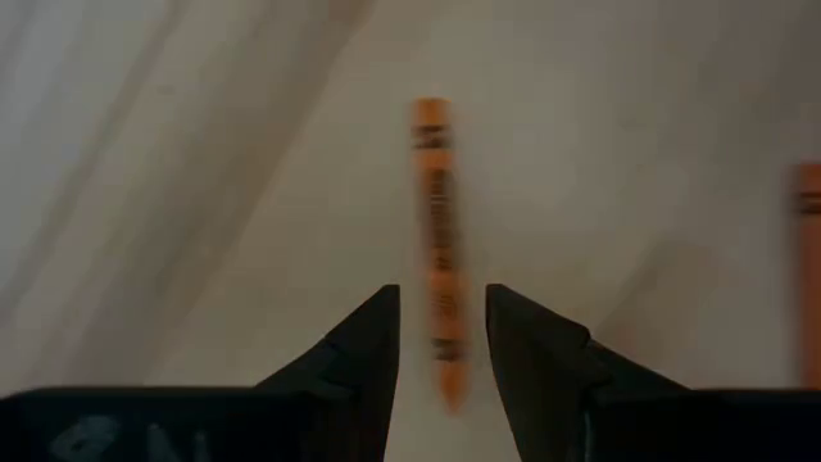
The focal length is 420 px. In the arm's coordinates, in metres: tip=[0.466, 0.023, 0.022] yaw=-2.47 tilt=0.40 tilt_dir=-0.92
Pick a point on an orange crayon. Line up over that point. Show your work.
Orange crayon: pixel (438, 244)
Where the gripper would land: (446, 299)
Error right in the image ~ -0.002 m
Error up in the image ~ 0.017 m
Image right, in the arm's axes = (cos(yaw), sin(yaw)) = (cos(-2.47), sin(-2.47)) = (-0.783, -0.622)
Image up, in the arm's axes = (-sin(yaw), cos(yaw)) = (0.622, -0.783)
Move = error right * image right + error up * image up = -0.002 * (-0.783, -0.622) + 0.017 * (0.622, -0.783) = (0.012, -0.012) m
Target = tip + move = (0.466, 0.023) + (0.012, -0.012) = (0.478, 0.011) m
Length of the move = sqrt(0.012**2 + (-0.012)**2) = 0.017 m
Already lined up (within 0.02 m)? 0.017 < 0.02, so yes
